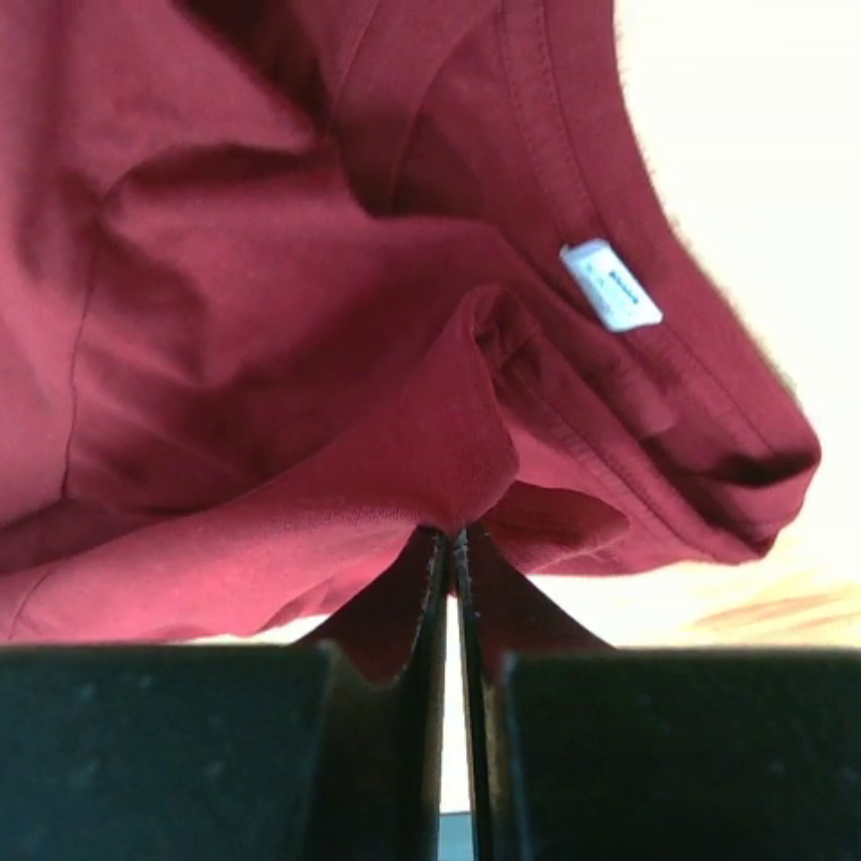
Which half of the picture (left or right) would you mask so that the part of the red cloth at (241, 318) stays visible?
Right
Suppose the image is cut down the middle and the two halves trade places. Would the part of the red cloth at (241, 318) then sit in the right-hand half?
Yes
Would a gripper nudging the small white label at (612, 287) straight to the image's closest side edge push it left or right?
Right
